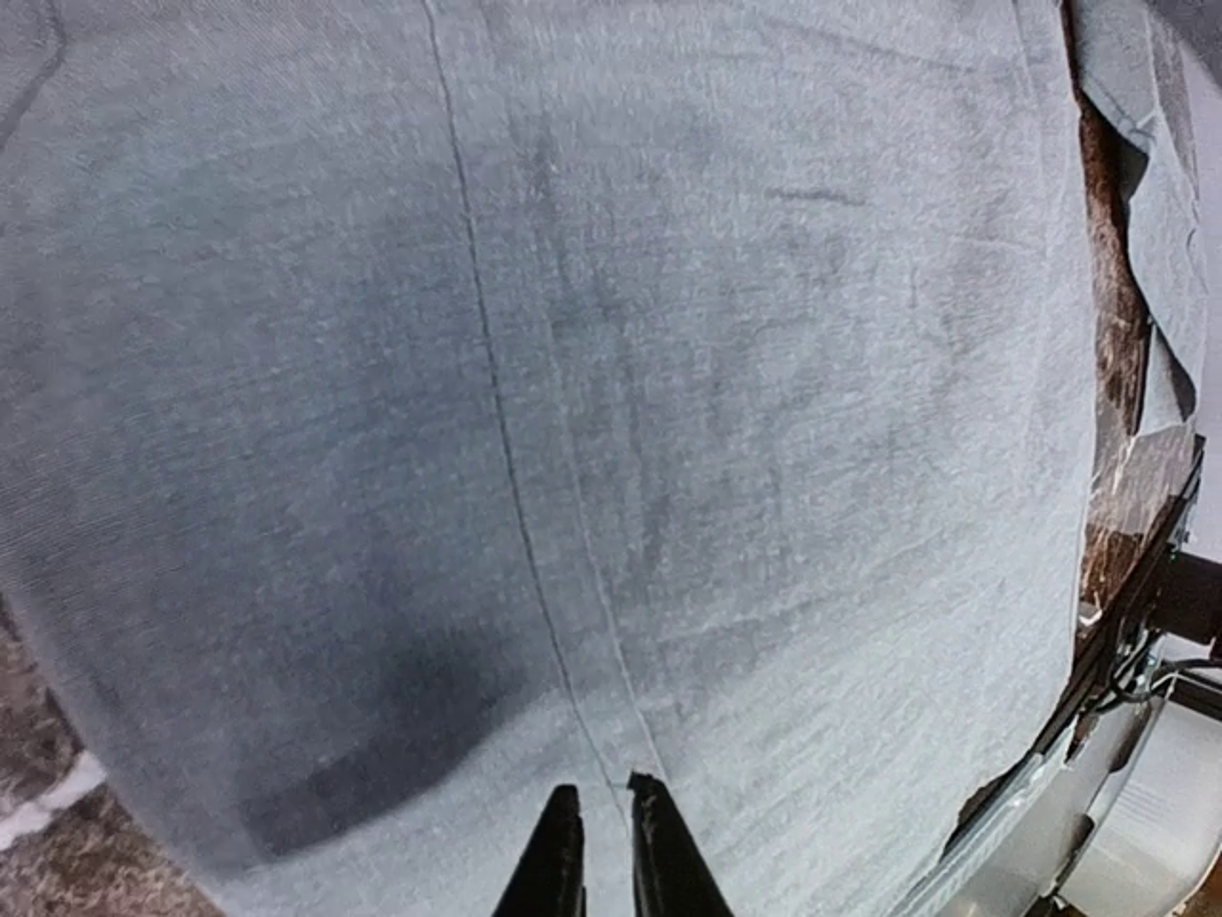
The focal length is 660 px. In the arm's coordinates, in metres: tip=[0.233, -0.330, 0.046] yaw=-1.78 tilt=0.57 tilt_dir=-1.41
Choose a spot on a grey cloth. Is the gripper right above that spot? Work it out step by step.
Grey cloth: pixel (531, 396)
Where the gripper would land: (544, 736)
Gap right in the image ≈ 0.000 m
Gap up in the image ≈ 0.061 m
Image right, in the arm's axes = (cos(yaw), sin(yaw)) = (cos(-1.78), sin(-1.78)) = (-0.208, -0.978)
Image up, in the arm's axes = (-sin(yaw), cos(yaw)) = (0.978, -0.208)
Move = gap right × image right + gap up × image up = 0.000 × (-0.208, -0.978) + 0.061 × (0.978, -0.208) = (0.060, -0.013) m
Goal = tip + move = (0.233, -0.330) + (0.060, -0.013) = (0.293, -0.343) m
Length of the move = √(0.060² + (-0.013)²) = 0.061 m
Lined up (within 0.02 m)? 0.061 ≥ 0.02, so no
